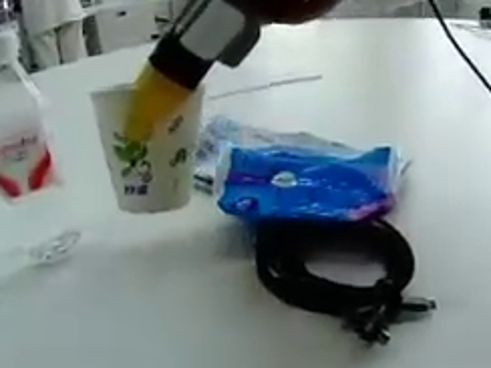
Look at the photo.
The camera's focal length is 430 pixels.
Which side edge, left or right, would the paper cup at pixel (x=151, y=173) leave the frame through if it took the shortest horizontal path out? -> left
Which side edge, right or left, would the paper cup at pixel (x=151, y=173) leave the frame through if it took the longest horizontal path out? -> right
